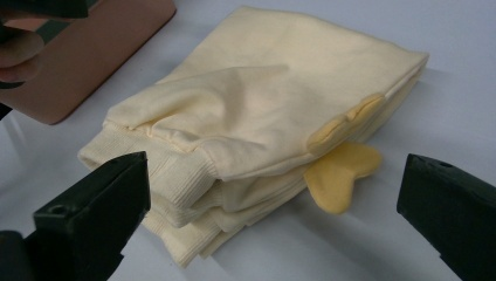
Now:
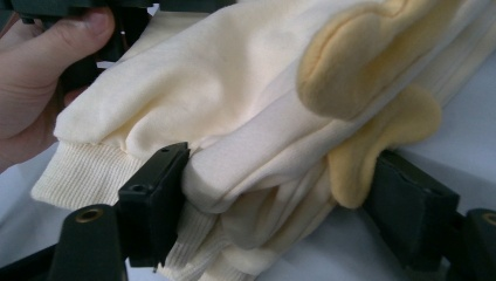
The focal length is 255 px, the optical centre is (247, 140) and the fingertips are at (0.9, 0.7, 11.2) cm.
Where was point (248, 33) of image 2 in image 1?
[247, 83]
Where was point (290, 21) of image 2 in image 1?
[276, 83]
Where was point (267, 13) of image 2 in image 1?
[261, 75]
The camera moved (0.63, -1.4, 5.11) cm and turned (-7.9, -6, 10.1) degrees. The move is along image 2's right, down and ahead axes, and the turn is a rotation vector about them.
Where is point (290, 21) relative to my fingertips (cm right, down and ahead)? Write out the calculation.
Same point in image 1: (276, 83)
Lens distortion: small, but the point shifts too little to triangulate reliably
Depth by eye ≈ 10.2 cm
Right of the camera = (x − centre x) × depth ÷ focal length = (290 − 247) × 10.2 ÷ 255 = 1.7 cm
Down from the camera = (y − centre y) × depth ÷ focal length = (21 − 140) × 10.2 ÷ 255 = -4.8 cm
From the fingertips = (right, down, depth) − fingertips = (1.7, -4.8, 10.2) − (0.9, 0.7, 11.2) = (0.8, -5.5, -1.0) cm
Between the fingers? no
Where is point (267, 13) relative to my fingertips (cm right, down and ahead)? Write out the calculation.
Same point in image 1: (261, 75)
Lens distortion: small
With the camera's turn undone = (261, 75) rotated by (7.9, 6, -10.1) degrees = (274, 31)
Disparity in y = 31 − 13 = 18 px
Pixels from centre = 31 − 140 = -109 px
Depth = (focal length × move down − pixels from centre × move ahead) ÷ disparity = (255 × (-1.4) − (-109) × 5.11) ÷ 18 = (-357 − (-556.99)) ÷ 18 = 199.99 ÷ 18 = 11.1 cm
Right of the camera = (x − centre x) × depth ÷ focal length = (267 − 247) × 11.1 ÷ 255 = 0.9 cm
Down from the camera = (y − centre y) × depth ÷ focal length = (13 − 140) × 11.1 ÷ 255 = -5.5 cm
From the fingertips = (right, down, depth) − fingertips = (0.9, -5.5, 11.1) − (0.9, 0.7, 11.2) = (0.0, -6.2, -0.1) cm
Between the fingers? no
